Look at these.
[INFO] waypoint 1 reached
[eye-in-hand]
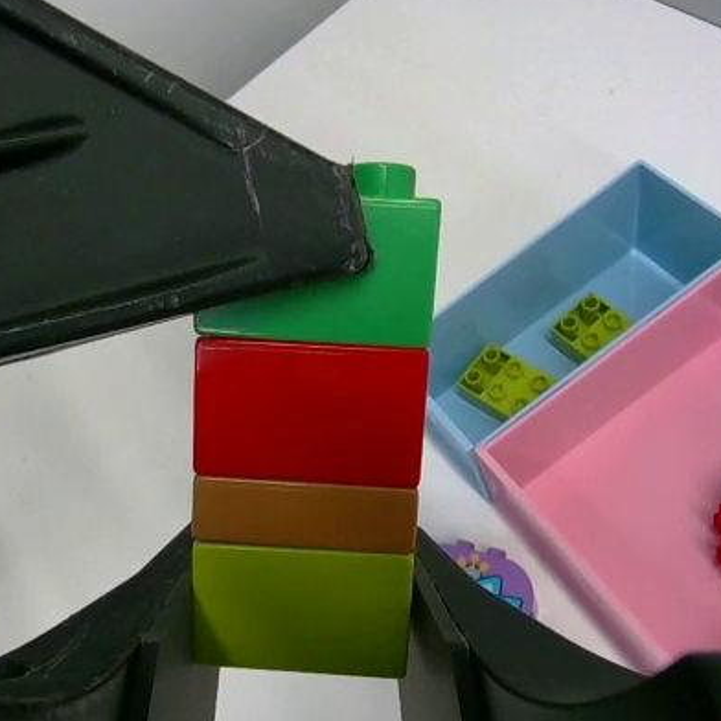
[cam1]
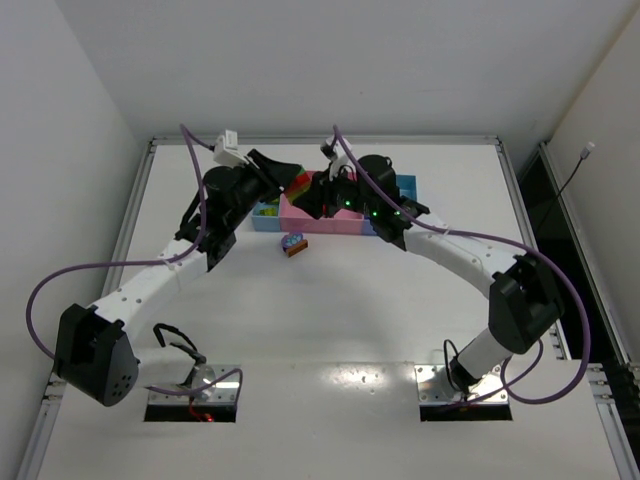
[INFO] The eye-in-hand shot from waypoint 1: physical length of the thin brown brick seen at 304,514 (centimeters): 3
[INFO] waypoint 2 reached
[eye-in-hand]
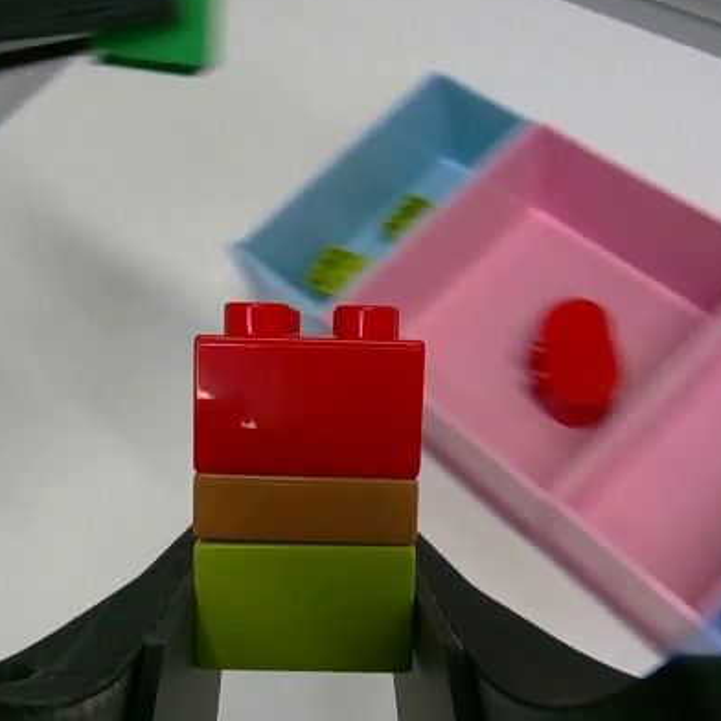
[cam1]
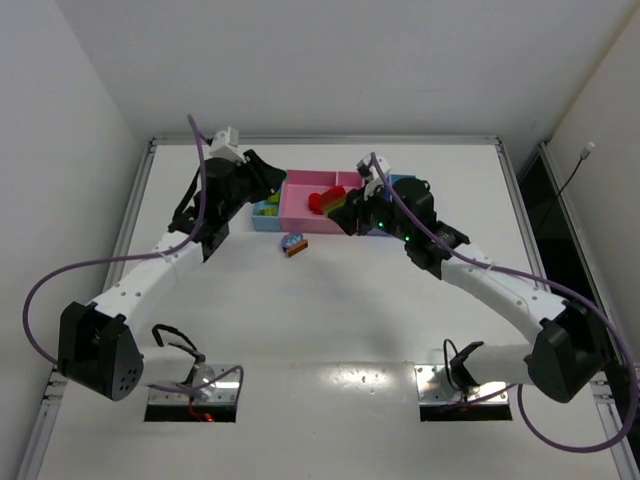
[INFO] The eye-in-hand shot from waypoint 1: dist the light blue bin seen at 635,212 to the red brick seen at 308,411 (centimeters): 36
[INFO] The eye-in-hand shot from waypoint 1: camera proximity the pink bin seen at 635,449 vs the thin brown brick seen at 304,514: thin brown brick
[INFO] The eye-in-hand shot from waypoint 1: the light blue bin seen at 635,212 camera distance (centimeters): 40
